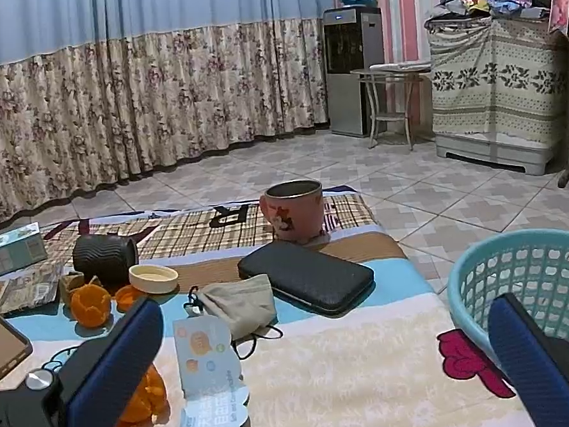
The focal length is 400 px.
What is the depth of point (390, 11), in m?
2.909
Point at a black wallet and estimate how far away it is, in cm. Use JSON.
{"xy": [323, 282], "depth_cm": 41.3}
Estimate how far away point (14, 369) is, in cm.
28.3
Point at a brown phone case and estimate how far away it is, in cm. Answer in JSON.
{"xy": [7, 349], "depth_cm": 30.6}
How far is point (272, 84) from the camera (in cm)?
304.9
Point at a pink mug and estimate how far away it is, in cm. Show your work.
Position in the image: (291, 204)
Edges: (263, 214), (323, 209)
Span in pixels = sqrt((323 - 263)^2 + (214 - 209)^2) = 60 px
True span: about 8.1 cm
Depth = focal length * true span / span in pixels = 400 * 8.1 / 60 = 54.0 cm
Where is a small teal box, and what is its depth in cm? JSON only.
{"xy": [10, 251], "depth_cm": 47.1}
